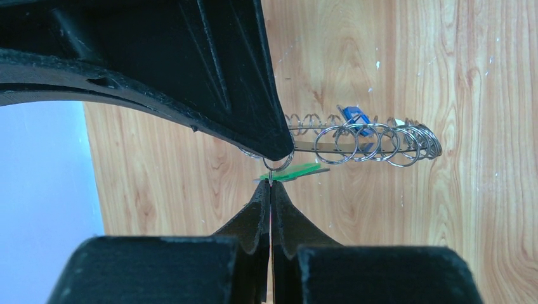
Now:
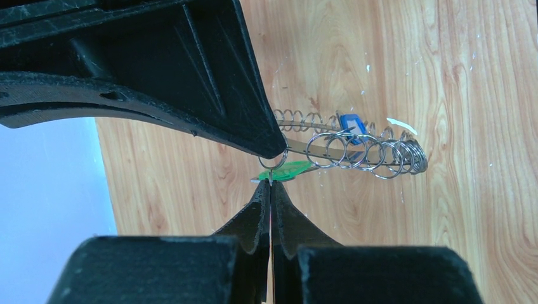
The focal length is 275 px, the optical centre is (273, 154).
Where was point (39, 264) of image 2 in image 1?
[16, 246]
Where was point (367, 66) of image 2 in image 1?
[377, 63]
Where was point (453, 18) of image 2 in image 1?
[473, 18]
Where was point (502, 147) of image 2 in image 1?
[510, 157]
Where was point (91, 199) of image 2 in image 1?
[74, 180]
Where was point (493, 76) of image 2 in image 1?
[508, 83]
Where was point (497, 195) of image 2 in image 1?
[499, 205]
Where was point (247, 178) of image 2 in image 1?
[241, 171]
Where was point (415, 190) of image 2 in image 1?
[416, 194]
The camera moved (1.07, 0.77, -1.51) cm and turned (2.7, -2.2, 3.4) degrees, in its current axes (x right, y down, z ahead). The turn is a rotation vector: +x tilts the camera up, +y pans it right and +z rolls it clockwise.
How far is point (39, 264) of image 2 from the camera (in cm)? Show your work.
In image 1: (16, 246)
Lens distortion: small
Corrected for the turn = (16, 246) rotated by (-2.7, 2.2, -3.4) degrees = (37, 272)
Parallax in y = 272 - 264 = 8 px, too small to triangulate
Depth ≈ 50.7 cm
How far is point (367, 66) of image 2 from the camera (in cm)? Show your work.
In image 1: (377, 63)
Lens distortion: small
Corrected for the turn = (377, 63) rotated by (-2.7, 2.2, -3.4) degrees = (382, 70)
Parallax in x = 382 - 367 = 15 px
Pixels from centre = 382 - 273 = 109 px
Depth = (focal length × move right - pixels from centre × move ahead) / parallax = (275 × 1.07 - 109 × (-1.51)) / 15 = (294.25 - (-164.59)) / 15 = 458.84 / 15 = 30.6 cm
